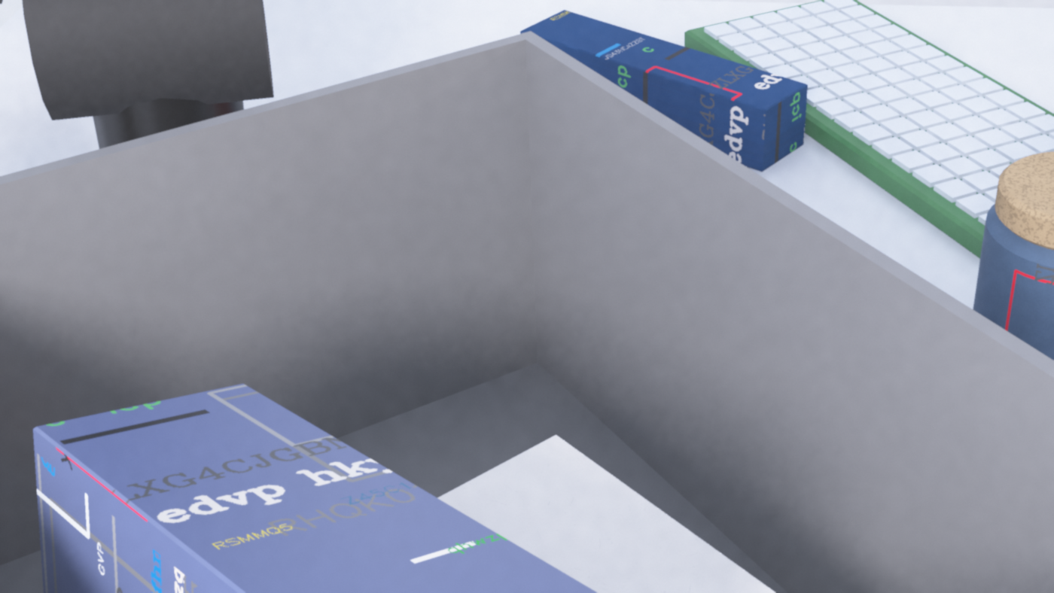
The box @ x=690, y=87 has a depth from the camera of 92.4 centimeters.
Comparing how far the point at x=546, y=215 and the point at x=455, y=519 are from the camera, the farther is the point at x=546, y=215.
In this photo, of the point at x=964, y=332 and the point at x=367, y=309, the one closer to the camera is the point at x=964, y=332.
The point at x=605, y=283 is at a depth of 67.2 centimeters.
The segment joining the point at x=436, y=247 and the box @ x=690, y=87 has a length of 28.6 centimeters.
